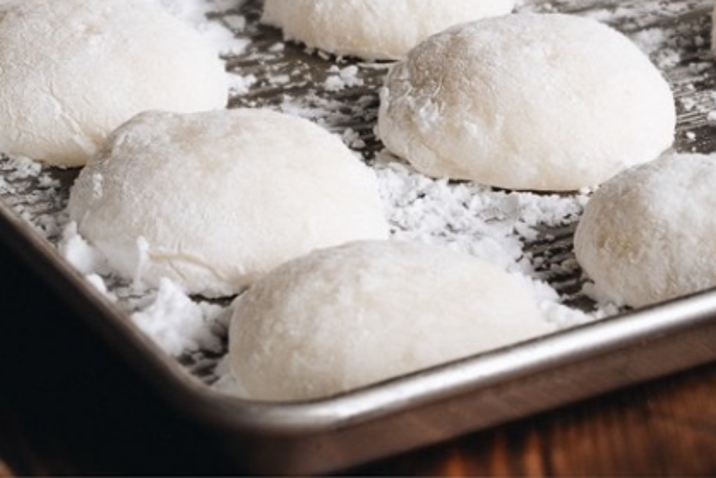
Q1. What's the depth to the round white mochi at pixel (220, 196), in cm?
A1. 45.4

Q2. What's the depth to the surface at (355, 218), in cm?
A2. 45.9

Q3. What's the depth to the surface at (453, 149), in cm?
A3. 48.3

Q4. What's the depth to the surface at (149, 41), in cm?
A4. 50.4

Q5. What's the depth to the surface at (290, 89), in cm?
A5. 51.6

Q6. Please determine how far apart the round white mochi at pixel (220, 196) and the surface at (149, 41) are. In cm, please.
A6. 6.0

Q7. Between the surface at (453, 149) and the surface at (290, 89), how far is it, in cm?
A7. 4.7

